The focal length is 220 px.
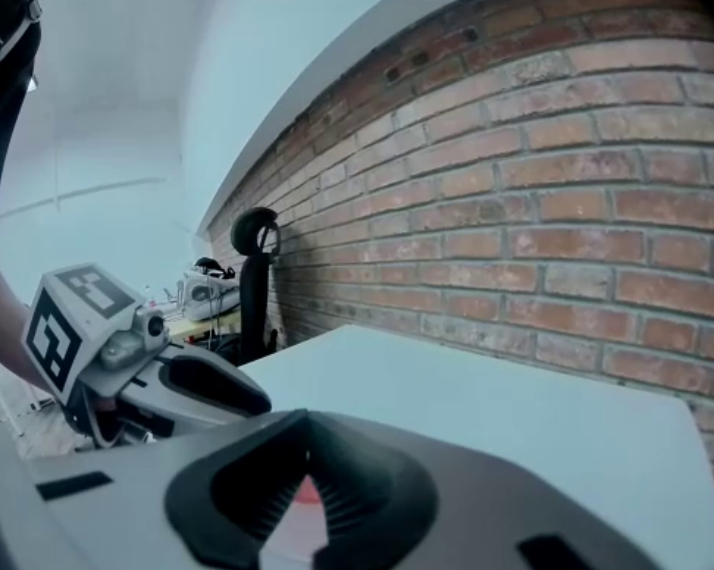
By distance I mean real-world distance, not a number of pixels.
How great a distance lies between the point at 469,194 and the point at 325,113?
471mm

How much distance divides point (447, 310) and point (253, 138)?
30.71 inches

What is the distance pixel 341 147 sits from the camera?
0.56m

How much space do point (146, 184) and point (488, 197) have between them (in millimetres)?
2663

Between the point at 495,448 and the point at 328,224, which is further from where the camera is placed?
the point at 328,224

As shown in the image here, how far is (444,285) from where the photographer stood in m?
0.45

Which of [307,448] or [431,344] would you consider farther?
[431,344]

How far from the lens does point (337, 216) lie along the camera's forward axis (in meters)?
0.63

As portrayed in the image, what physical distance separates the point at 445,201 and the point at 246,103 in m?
0.74

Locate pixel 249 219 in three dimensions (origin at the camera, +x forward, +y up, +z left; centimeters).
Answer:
(61.6, 20.5, 32.1)

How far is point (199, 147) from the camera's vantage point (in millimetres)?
1143

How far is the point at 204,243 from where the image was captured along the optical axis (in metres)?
1.92

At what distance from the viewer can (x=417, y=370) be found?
39.7 cm

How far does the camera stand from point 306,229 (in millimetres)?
746

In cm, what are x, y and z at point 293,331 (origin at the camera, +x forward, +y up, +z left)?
(96.7, -21.1, 28.9)

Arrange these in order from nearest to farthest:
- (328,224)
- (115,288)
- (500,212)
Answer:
(115,288) → (500,212) → (328,224)

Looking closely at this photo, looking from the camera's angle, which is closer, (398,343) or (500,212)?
(500,212)

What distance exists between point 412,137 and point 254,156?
65.3cm

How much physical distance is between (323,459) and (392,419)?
239 mm

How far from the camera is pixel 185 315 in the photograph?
0.85 meters

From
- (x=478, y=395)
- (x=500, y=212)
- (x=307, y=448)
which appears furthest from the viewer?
(x=500, y=212)

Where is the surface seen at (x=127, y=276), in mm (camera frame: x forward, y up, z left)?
(1404, 129, 2084)

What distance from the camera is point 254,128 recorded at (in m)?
0.59
